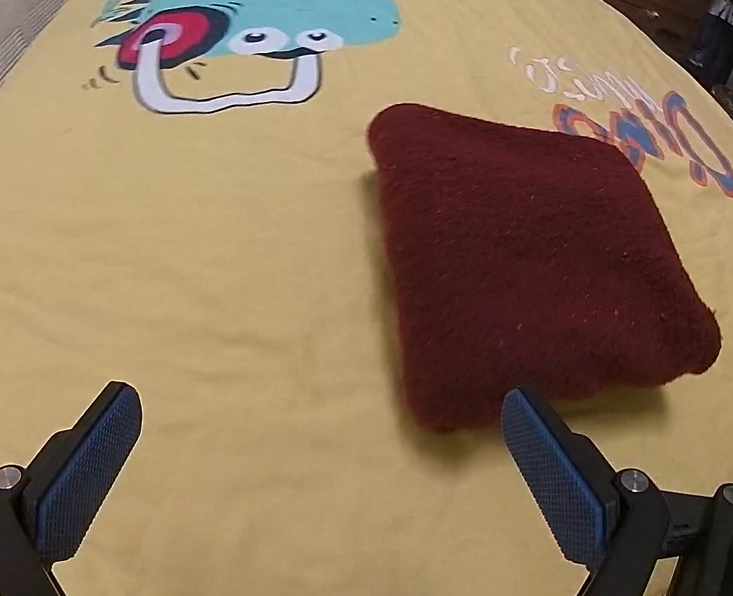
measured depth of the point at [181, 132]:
0.404 meters
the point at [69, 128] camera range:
0.410 meters
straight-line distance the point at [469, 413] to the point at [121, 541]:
0.244 meters
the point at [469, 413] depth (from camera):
0.246 meters
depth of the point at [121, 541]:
0.223 meters
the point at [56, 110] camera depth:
0.431 meters
